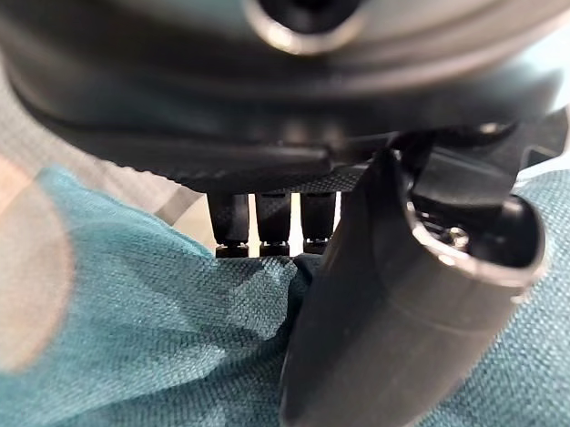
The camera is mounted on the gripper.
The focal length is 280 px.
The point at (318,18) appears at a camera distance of 4.8 centimetres.
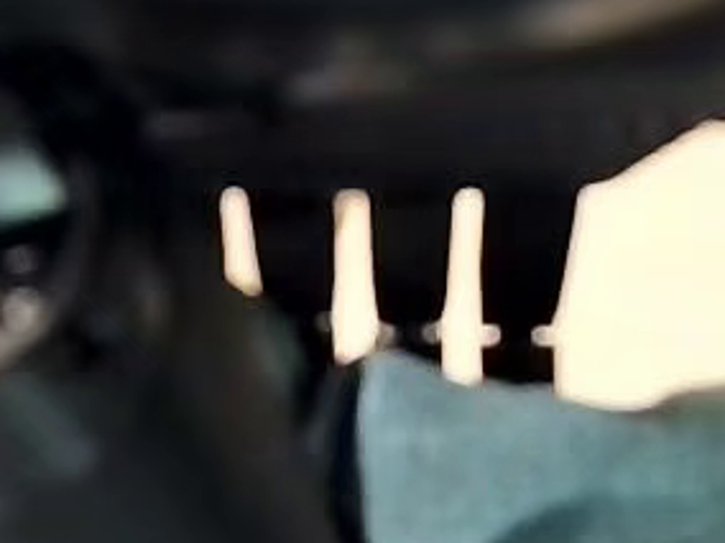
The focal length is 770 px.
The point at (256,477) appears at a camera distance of 8.3 centimetres.
